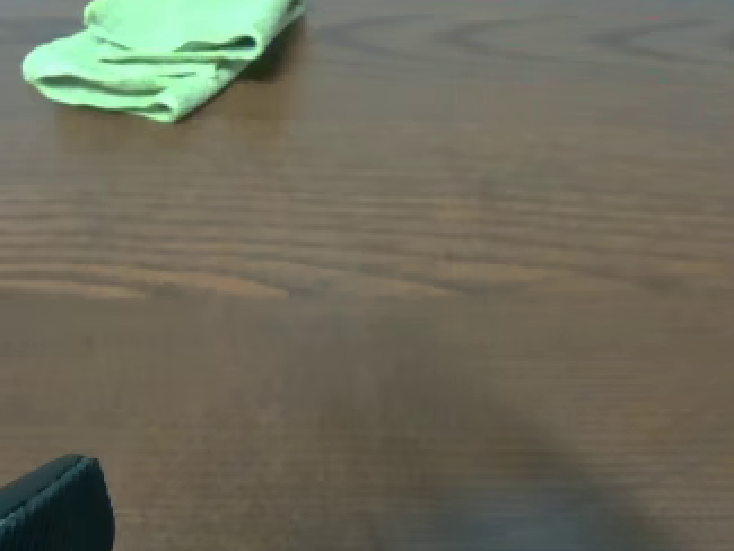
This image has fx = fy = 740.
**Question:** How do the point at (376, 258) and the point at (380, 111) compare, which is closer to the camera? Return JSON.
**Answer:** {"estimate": "point at (376, 258)"}

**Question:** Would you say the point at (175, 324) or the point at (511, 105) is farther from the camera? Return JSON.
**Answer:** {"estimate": "point at (511, 105)"}

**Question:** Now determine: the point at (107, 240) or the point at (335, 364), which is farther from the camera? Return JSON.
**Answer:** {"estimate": "point at (107, 240)"}

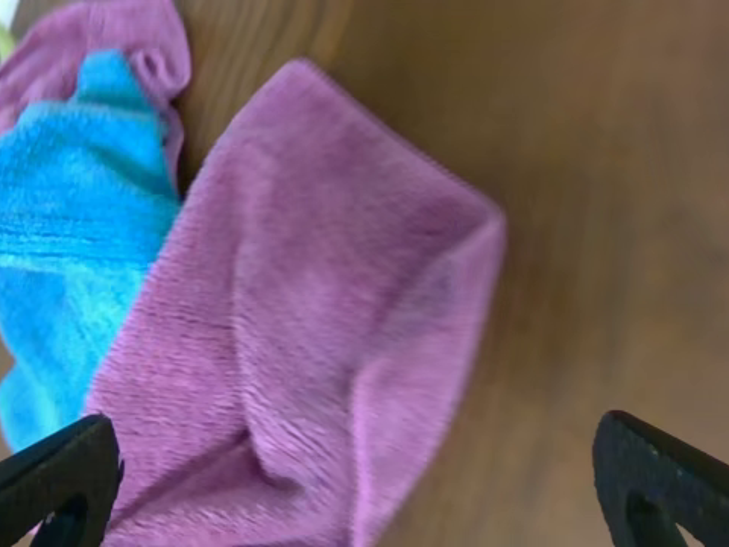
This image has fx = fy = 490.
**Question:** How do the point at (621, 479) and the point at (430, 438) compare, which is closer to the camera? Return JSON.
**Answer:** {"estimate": "point at (621, 479)"}

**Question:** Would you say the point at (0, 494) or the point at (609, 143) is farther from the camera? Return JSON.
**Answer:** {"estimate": "point at (609, 143)"}

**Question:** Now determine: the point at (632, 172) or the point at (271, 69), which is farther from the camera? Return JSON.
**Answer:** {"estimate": "point at (271, 69)"}

